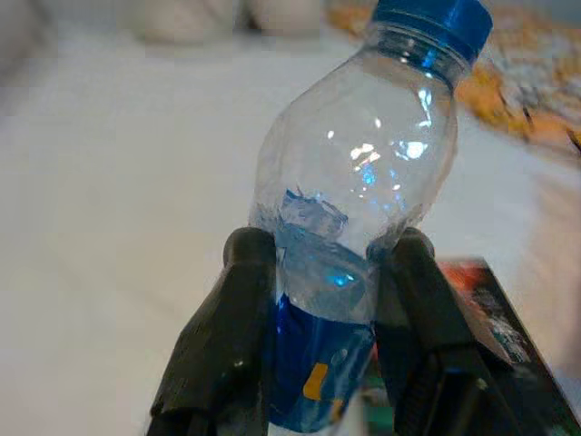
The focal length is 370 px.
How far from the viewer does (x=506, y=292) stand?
0.337 metres

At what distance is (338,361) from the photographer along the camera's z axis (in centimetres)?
9.3

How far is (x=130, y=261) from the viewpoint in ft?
1.183

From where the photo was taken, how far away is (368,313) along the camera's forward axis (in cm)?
8.9

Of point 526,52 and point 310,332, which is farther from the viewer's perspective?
point 526,52

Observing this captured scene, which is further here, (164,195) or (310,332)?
(164,195)

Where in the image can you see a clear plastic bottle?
[359, 190]

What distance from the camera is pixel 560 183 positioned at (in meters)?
0.495

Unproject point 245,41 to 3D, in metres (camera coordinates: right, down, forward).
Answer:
(-0.119, -0.448, 0.925)

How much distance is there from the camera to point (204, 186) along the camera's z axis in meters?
0.462

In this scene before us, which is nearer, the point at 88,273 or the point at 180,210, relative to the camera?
the point at 88,273

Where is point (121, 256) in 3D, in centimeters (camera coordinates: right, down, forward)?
(-17.0, 3.6, 36.6)

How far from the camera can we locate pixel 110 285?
337 millimetres

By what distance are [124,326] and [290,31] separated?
84.8 centimetres

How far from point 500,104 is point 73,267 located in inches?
27.69

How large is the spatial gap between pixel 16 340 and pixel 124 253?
11.0 cm

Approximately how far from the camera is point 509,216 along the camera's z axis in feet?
1.427

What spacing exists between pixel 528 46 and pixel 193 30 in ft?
2.757
